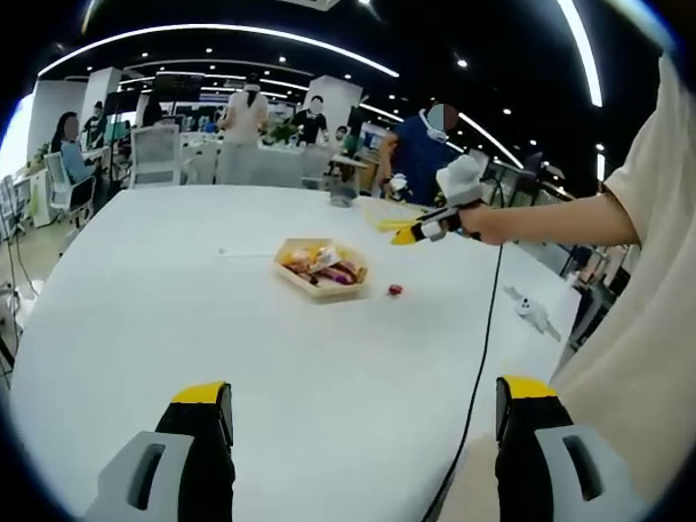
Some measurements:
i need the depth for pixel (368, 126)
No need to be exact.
About 542 cm

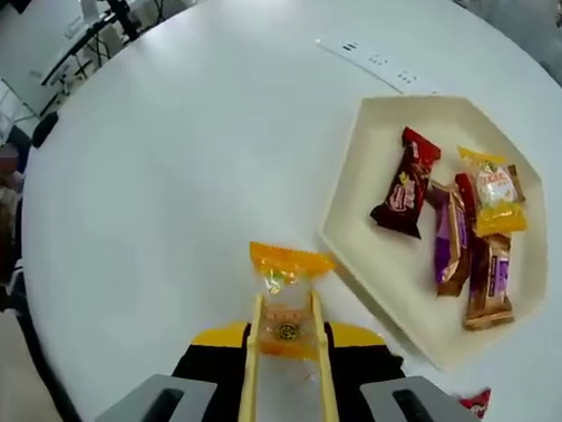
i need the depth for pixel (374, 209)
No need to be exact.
About 15 cm

